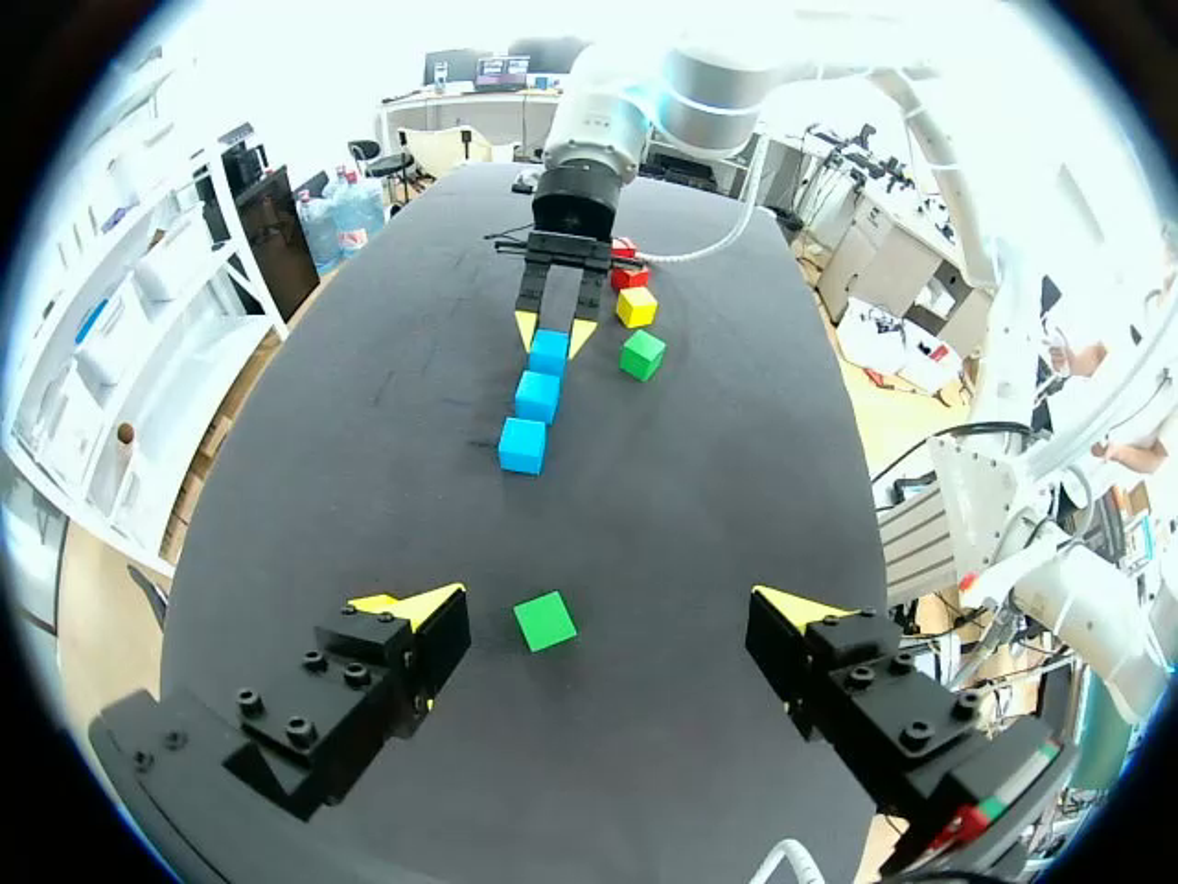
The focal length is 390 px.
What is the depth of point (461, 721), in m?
0.198
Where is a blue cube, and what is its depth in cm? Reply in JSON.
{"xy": [521, 442], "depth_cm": 27.9}
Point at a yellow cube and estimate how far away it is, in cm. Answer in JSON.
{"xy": [635, 302], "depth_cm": 37.7}
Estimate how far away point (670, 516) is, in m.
0.297
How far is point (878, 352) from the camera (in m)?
1.547
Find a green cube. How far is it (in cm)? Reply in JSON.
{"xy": [545, 621], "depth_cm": 21.9}
